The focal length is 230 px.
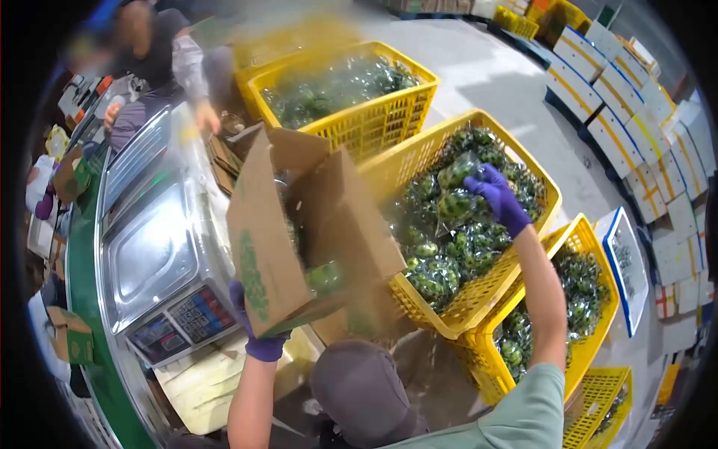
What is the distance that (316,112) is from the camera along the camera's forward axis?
663mm

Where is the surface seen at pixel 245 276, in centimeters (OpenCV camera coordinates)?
(-15.6, 5.7, 24.7)

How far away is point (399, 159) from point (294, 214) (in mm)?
324

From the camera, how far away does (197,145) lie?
0.489 metres

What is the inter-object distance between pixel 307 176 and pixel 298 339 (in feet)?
1.086

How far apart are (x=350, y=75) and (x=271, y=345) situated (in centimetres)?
80.9

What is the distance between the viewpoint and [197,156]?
454mm

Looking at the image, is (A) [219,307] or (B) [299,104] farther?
(B) [299,104]

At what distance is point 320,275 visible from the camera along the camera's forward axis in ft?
0.904

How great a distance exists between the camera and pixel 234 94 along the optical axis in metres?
0.947

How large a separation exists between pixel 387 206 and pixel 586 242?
29.62 inches

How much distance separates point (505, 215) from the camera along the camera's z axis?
35.6 cm

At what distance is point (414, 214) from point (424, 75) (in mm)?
538

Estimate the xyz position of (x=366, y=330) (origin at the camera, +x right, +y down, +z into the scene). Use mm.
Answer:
(-19, 276, 589)

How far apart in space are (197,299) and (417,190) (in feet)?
2.105

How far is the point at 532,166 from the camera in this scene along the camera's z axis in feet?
1.955

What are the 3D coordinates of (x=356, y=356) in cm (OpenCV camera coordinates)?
(-2.0, 15.6, 25.1)

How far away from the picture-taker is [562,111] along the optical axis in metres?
1.283

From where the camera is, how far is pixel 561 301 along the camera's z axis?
262 mm
